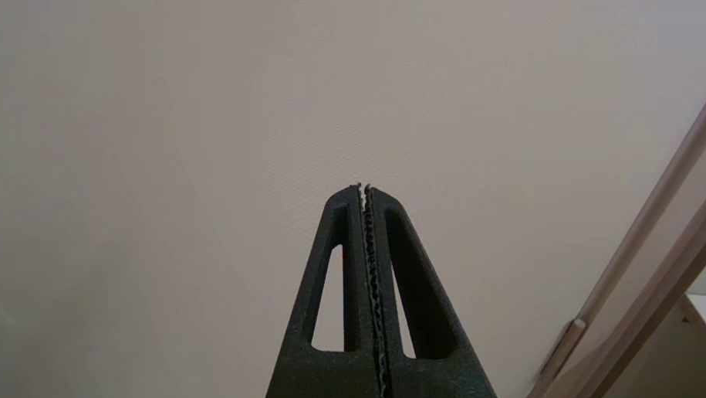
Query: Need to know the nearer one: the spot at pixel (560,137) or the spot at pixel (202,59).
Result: The spot at pixel (202,59).
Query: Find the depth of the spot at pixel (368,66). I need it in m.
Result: 0.420 m.
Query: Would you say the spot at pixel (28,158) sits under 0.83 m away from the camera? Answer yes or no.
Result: Yes.
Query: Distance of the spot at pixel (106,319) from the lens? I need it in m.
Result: 0.582 m.
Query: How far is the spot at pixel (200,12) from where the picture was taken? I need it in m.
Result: 0.380 m.
